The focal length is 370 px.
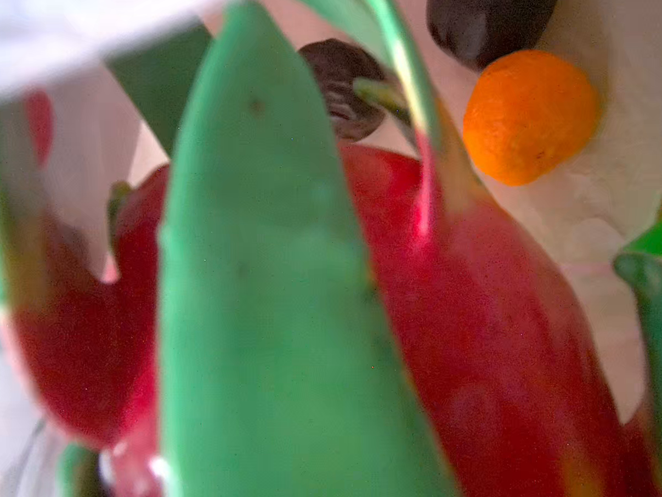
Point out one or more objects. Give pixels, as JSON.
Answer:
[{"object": "red-pink dragon fruit", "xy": [480, 336]}]

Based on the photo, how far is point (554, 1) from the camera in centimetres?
16.2

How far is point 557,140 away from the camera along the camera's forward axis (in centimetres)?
15.9

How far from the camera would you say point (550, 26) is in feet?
0.560

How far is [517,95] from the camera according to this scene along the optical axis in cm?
15.6

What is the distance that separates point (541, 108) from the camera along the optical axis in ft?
0.507
